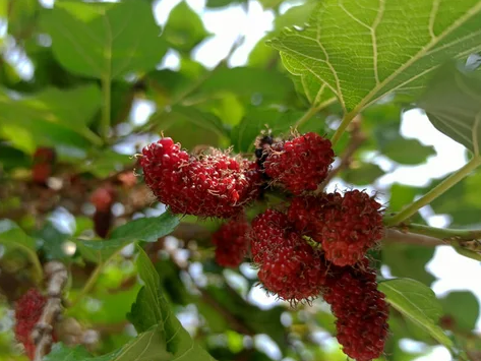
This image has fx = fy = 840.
Depth to the green leaf seen at (179, 342), please. In centimeters, please. Tell me briefly.

Estimated at 18.2 centimetres.

From this vantage point, how far off is the red mulberry seen at (199, 180)? In centimeters, please. Tell me briefly.

16.8 centimetres, roughly.

Which sits closer to the camera, the mulberry cluster seen at (288, 234) or the surface at (127, 18), in this frame? Tell me briefly.

the mulberry cluster seen at (288, 234)

From where this photo was taken, how far away is the surface at (478, 18)? In centimeters, please. Answer in a sentence.

It's 14.9 centimetres away.

Find the real distance, not the image one, between the red mulberry seen at (199, 180) and the mulberry cluster seen at (288, 234). In centimeters, please. Tell me briefly.

Just about 2.1 centimetres.

